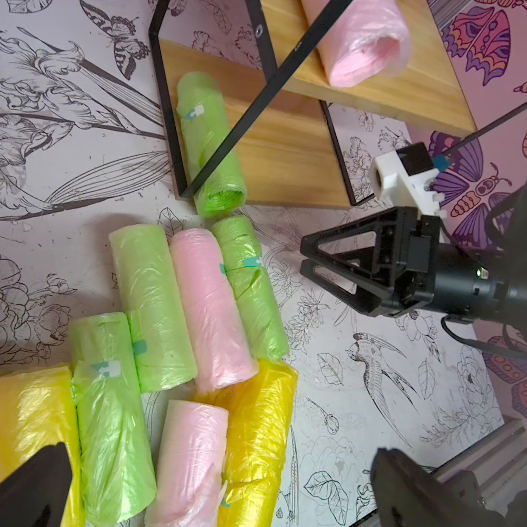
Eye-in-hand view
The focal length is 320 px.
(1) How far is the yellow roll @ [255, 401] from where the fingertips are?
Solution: Roughly 206 millimeters.
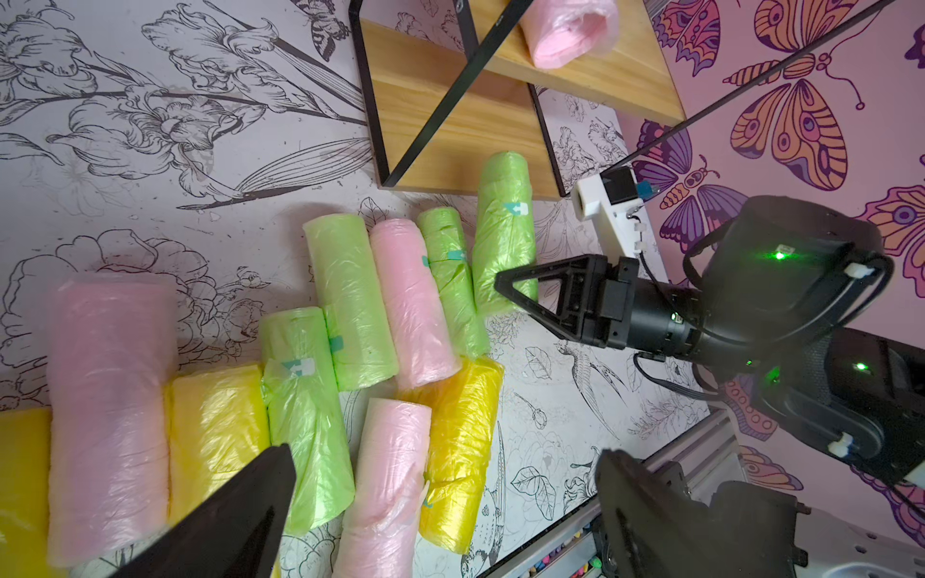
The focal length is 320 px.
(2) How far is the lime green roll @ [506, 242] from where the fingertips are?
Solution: Roughly 224 millimeters.
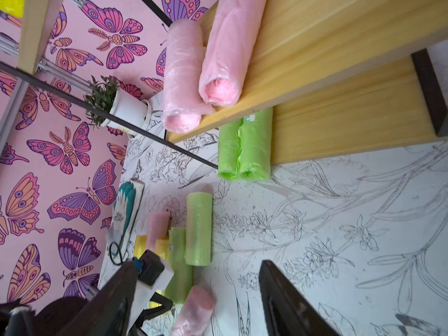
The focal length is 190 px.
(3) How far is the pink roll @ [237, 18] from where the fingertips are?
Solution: Roughly 203 millimeters.
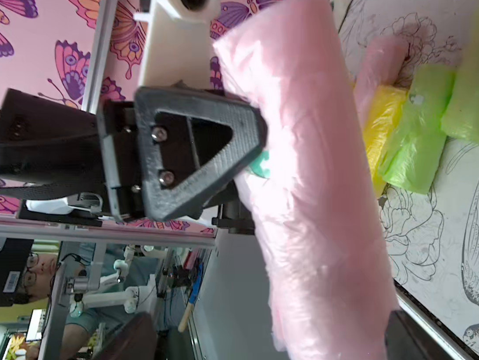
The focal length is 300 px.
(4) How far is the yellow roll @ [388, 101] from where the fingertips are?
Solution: Roughly 337 millimeters.
